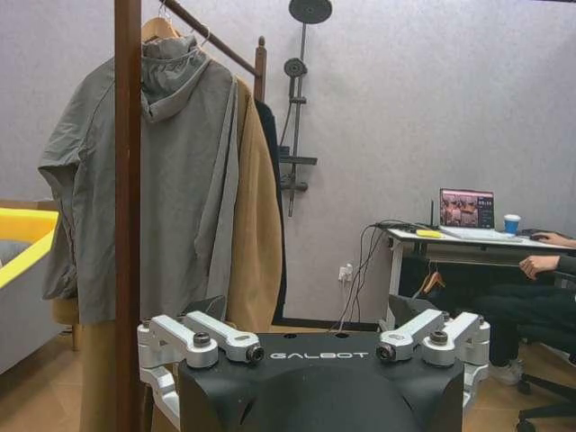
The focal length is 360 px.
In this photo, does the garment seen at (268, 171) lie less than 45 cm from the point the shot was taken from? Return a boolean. false
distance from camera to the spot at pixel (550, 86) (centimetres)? Depth: 224.6 cm.
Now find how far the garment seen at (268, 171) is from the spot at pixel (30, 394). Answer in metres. Somewhere around 1.545 m.
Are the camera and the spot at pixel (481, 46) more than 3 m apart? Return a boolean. false
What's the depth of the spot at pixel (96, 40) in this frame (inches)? I'd estimate 86.6 in.
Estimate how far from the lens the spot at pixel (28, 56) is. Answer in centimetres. Depth: 220.5 cm.
